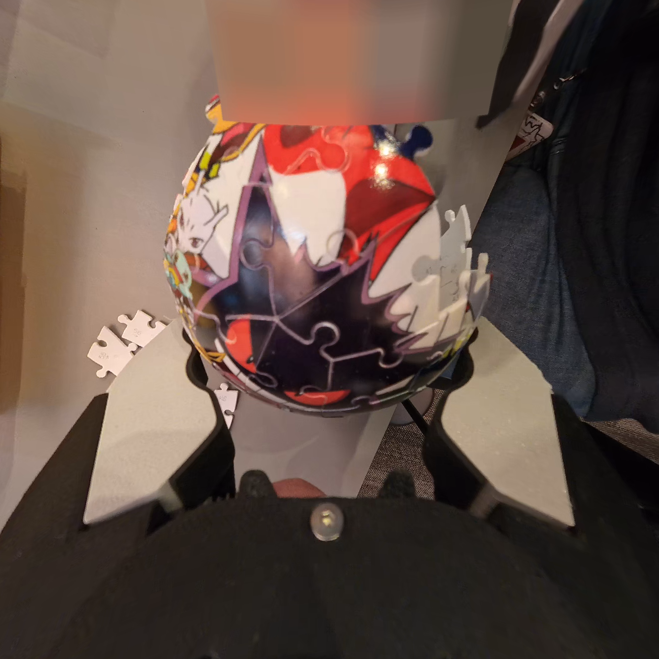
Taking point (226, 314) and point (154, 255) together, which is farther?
point (154, 255)

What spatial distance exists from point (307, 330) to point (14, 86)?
0.767 feet

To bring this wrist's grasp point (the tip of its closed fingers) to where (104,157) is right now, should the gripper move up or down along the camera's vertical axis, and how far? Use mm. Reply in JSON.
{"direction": "up", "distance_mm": 92}

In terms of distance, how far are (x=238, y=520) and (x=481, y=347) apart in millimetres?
88

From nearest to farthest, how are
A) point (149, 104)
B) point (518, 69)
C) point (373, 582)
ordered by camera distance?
point (373, 582), point (518, 69), point (149, 104)

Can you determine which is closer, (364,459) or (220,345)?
(220,345)

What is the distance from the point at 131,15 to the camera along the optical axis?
0.150 m

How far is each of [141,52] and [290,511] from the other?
23.6 centimetres

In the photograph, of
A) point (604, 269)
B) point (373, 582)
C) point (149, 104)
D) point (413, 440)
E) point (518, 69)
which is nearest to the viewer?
point (373, 582)

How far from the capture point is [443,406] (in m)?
0.075

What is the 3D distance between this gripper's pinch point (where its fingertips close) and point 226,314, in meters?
0.080

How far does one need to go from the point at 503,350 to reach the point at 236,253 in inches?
3.57

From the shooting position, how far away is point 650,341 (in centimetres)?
19.2

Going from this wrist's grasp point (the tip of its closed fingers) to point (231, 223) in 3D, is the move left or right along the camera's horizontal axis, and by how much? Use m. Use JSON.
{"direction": "left", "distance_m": 0.021}

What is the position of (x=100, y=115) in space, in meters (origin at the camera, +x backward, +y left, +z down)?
(-0.159, 0.132, -0.124)

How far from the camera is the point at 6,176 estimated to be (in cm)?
16.2

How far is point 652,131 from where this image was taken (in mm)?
156

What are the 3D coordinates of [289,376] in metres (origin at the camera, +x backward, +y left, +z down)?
(-0.072, 0.010, 0.012)

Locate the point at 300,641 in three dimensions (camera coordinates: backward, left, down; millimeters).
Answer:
(-37, 4, 42)

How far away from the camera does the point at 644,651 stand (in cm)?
3.9

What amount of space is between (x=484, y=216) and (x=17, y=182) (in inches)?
12.72

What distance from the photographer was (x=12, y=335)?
183 millimetres

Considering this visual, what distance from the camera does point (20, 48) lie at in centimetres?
14.9

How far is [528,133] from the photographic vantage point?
0.221 m

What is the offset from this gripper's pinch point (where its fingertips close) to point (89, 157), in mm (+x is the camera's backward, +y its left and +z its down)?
(-21, 143, -91)

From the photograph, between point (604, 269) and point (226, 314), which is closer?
point (226, 314)

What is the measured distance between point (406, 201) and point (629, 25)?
259 mm
